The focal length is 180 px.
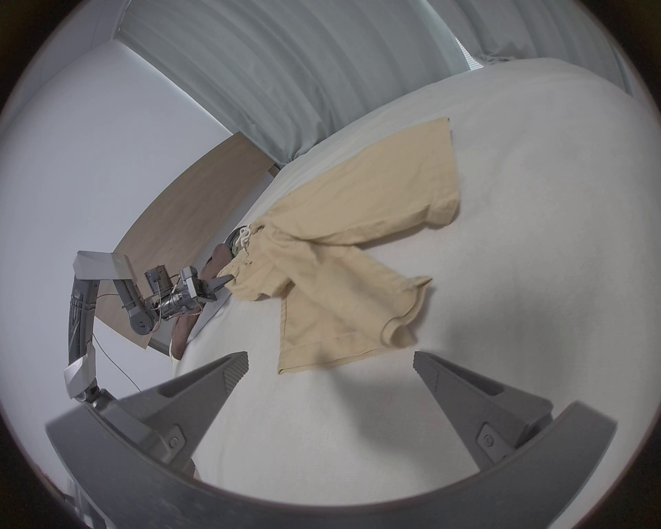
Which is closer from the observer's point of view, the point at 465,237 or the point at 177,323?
the point at 465,237

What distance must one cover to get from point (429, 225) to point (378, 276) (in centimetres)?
6.7

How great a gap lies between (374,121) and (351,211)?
60.9cm

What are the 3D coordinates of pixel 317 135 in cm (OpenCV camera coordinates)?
(-8.3, -85.3, 102.4)

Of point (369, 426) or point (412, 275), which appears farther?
point (412, 275)

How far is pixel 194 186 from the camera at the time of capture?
0.850 meters

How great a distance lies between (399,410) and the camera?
0.282 ft

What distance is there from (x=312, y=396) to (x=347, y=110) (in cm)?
126.9

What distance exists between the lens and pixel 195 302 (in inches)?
12.85

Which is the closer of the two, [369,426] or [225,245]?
[369,426]

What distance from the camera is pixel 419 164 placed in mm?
199

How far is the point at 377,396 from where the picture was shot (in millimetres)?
99

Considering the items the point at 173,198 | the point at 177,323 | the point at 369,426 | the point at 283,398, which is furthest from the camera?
the point at 173,198

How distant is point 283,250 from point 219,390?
18.8cm

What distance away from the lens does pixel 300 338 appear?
176 millimetres

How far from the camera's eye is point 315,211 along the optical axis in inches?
8.68

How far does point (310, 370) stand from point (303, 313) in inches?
2.55

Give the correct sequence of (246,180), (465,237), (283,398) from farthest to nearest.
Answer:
1. (246,180)
2. (283,398)
3. (465,237)

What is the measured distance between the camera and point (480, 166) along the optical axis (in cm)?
13.9

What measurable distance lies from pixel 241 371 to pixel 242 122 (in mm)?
1583

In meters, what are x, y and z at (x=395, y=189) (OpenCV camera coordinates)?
(0.078, -0.091, 0.199)

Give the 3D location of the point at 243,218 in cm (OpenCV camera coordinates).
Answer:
(-49.3, -26.1, 93.4)

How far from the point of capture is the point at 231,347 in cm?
25.8
